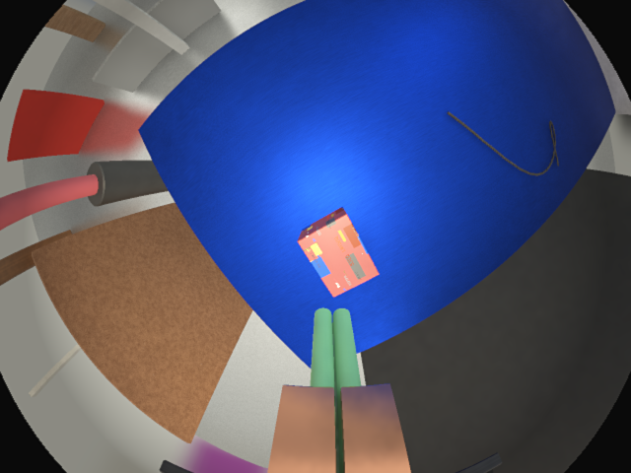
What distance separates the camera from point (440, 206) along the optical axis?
0.843 ft

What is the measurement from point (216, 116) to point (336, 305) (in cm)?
32.0

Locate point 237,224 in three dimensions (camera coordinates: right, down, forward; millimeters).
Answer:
(-106, -17, 276)

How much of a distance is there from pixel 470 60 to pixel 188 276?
897 millimetres

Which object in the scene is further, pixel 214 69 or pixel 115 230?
pixel 115 230

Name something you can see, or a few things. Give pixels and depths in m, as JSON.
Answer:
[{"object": "box", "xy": [337, 252], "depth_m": 0.225}]

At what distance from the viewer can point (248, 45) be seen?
203 millimetres

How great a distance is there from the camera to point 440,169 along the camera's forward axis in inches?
9.57

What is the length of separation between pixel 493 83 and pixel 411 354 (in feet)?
2.378

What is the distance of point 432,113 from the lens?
0.728ft

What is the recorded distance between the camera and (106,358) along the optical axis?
238 mm

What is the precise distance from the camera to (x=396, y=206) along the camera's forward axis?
0.855 ft

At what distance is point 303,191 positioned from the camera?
0.856 feet

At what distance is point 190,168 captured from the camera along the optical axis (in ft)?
0.840

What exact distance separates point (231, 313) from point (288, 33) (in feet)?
2.676

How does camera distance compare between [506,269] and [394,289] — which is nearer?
[394,289]

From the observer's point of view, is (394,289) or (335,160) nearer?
(335,160)

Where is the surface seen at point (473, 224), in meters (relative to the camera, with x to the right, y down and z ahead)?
(0.239, -0.019, 0.261)
